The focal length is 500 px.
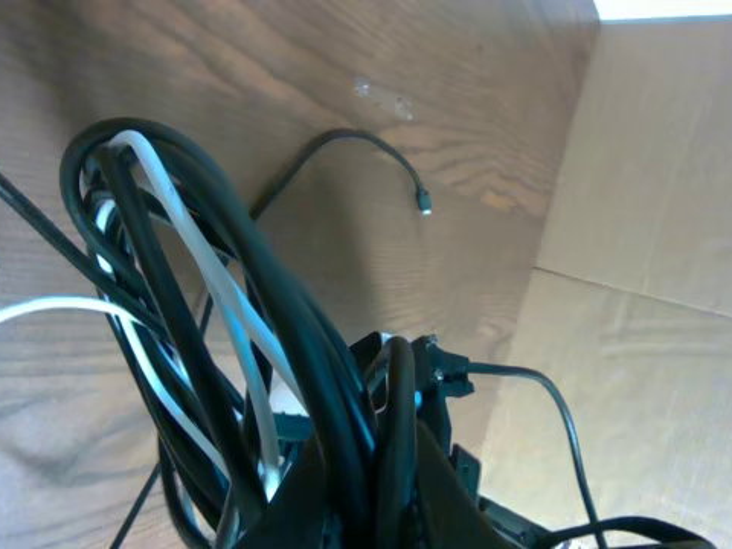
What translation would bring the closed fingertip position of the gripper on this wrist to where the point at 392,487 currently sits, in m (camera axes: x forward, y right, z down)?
(-0.019, 0.003, -0.001)

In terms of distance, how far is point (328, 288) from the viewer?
416 mm

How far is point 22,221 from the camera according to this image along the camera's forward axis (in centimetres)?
22.7

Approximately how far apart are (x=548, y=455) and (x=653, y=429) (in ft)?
0.560

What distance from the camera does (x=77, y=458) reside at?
275mm

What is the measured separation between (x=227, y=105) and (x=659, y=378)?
2.421ft

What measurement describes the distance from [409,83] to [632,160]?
503 mm

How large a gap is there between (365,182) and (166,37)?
197mm

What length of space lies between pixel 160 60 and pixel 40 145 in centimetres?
7.5

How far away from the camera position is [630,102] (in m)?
0.767

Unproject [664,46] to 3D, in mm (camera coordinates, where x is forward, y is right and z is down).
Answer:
(743, 456, -349)

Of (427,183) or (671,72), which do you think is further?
(671,72)

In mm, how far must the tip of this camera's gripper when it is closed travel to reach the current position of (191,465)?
92

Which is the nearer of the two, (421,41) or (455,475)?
(455,475)

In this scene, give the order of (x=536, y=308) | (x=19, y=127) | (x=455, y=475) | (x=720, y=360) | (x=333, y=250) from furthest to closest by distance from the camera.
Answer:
1. (x=536, y=308)
2. (x=720, y=360)
3. (x=333, y=250)
4. (x=19, y=127)
5. (x=455, y=475)

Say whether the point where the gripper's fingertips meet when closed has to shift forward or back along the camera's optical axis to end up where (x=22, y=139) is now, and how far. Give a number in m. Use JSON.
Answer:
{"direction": "forward", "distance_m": 0.123}

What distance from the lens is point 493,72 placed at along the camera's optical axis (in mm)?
556

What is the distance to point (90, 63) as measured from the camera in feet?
0.762

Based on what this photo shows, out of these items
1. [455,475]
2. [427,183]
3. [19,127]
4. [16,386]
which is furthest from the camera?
[427,183]

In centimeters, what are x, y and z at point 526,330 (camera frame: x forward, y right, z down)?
(85.6, 28.0, 9.7)

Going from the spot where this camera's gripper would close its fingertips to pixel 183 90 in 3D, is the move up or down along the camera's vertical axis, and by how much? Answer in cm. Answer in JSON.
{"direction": "up", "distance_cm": 13.5}

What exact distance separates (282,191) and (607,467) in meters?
0.719

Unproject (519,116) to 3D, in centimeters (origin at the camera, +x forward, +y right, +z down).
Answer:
(64.4, 20.1, -20.7)

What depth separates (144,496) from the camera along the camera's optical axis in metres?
0.318

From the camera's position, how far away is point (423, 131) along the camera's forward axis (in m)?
0.471

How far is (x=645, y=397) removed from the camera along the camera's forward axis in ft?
2.463

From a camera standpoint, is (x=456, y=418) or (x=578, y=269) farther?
(x=578, y=269)
